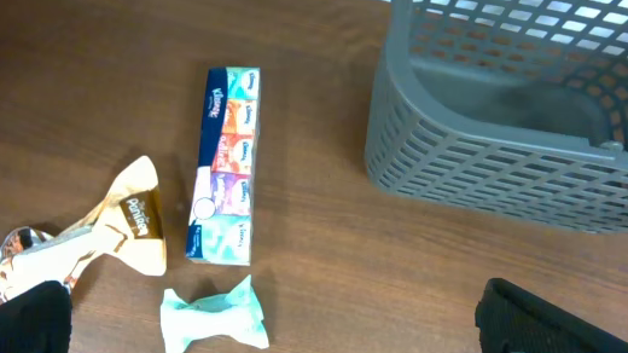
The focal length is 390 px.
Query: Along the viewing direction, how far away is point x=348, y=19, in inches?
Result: Approximately 26.3 inches
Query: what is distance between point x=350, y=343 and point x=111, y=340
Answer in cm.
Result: Approximately 28.6 centimetres
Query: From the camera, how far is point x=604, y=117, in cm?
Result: Approximately 60.6 centimetres
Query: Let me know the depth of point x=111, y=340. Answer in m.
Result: Approximately 0.454 metres
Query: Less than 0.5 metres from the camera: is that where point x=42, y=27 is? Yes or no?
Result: No
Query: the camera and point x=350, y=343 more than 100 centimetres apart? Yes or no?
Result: No
